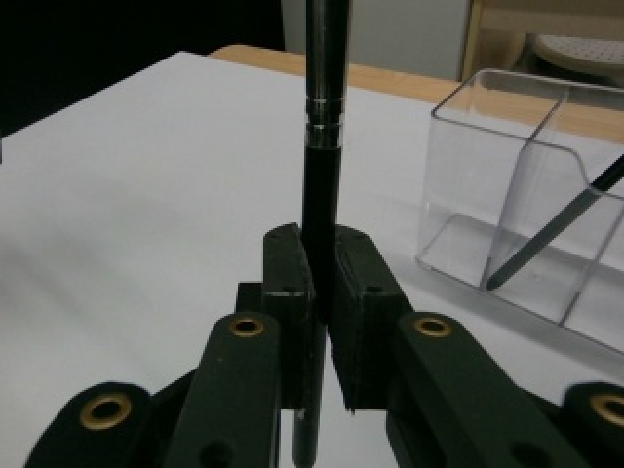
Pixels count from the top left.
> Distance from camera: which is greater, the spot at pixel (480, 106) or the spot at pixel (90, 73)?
the spot at pixel (90, 73)
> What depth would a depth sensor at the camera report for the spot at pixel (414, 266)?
~0.269m
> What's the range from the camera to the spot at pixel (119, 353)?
~0.235m
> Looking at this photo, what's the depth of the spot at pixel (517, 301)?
~0.237m
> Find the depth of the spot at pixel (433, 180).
~0.224m
